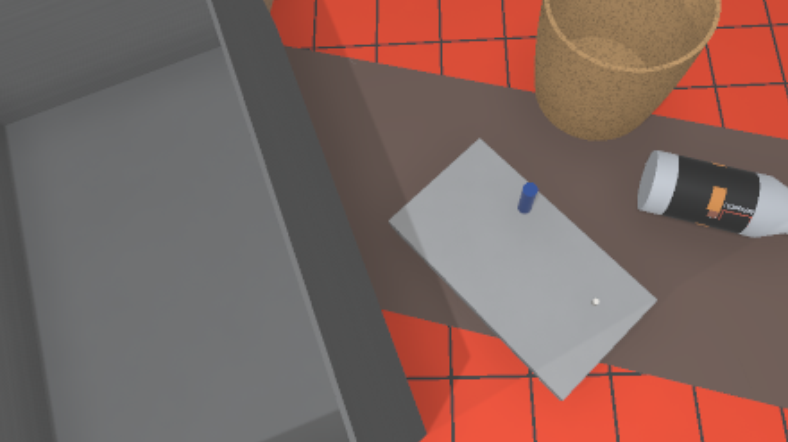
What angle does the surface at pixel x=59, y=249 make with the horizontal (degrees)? 0 deg.
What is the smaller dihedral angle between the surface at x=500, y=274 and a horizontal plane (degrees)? 0 deg.
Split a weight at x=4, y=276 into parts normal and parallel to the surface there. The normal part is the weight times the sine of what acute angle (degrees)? 0 deg.
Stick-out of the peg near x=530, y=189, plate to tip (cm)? 4 cm.
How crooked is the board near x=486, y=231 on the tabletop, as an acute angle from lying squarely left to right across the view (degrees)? 48 deg.
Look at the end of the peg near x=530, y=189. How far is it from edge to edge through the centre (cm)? 1 cm.
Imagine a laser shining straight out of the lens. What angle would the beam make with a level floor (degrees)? 72 deg.
